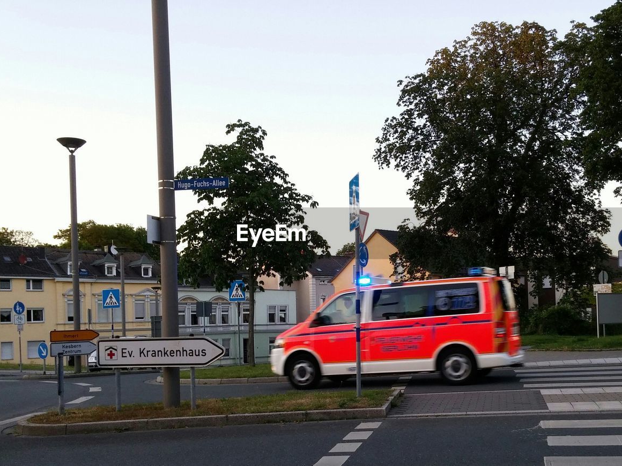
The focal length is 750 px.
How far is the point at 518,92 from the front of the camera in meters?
36.0

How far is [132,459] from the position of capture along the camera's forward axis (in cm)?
845

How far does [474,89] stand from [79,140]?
64.3ft

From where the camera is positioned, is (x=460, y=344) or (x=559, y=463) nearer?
(x=559, y=463)

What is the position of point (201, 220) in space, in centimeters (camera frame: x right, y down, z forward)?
(-357, -41, 2470)

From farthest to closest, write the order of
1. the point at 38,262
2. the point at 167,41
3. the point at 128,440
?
the point at 38,262 > the point at 167,41 > the point at 128,440

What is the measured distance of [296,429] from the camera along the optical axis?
9926mm

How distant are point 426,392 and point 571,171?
26835 millimetres

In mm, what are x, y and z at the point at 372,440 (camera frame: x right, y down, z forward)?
(716, 2415, 8771)

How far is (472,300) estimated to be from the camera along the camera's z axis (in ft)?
47.3

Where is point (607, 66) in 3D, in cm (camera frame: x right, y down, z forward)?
(1154, -648, 2914)

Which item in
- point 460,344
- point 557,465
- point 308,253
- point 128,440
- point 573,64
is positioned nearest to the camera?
point 557,465

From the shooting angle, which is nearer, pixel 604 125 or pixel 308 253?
pixel 308 253

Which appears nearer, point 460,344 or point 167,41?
point 167,41

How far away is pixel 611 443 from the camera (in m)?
7.63

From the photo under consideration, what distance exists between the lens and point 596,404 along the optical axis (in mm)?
10408

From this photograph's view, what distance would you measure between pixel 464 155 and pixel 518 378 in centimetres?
2294

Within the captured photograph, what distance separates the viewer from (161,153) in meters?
11.6

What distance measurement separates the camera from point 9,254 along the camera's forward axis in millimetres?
62994

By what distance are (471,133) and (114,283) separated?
4154cm

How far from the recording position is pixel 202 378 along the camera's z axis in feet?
64.1

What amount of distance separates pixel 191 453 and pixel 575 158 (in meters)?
31.9

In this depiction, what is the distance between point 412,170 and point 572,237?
8.96 m
